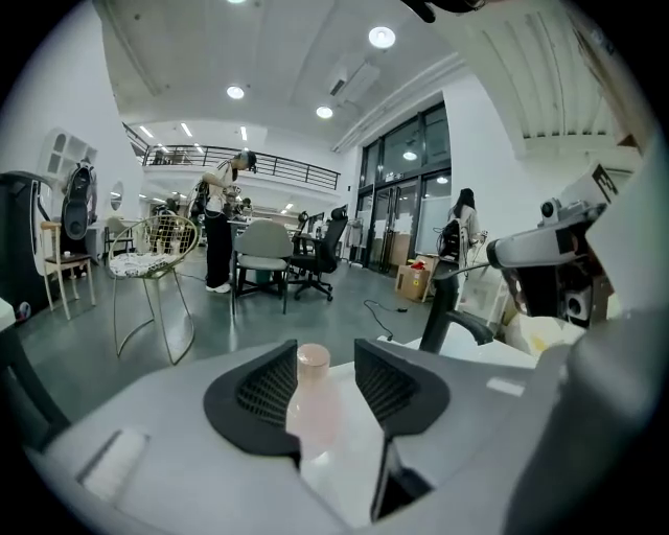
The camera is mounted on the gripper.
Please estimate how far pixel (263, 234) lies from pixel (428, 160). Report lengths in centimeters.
422.0
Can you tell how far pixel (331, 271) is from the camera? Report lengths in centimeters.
191.3
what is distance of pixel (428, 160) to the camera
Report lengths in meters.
3.109
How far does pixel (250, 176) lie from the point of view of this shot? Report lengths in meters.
4.432
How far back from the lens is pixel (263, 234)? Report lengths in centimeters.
107.2
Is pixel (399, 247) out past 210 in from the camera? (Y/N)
N
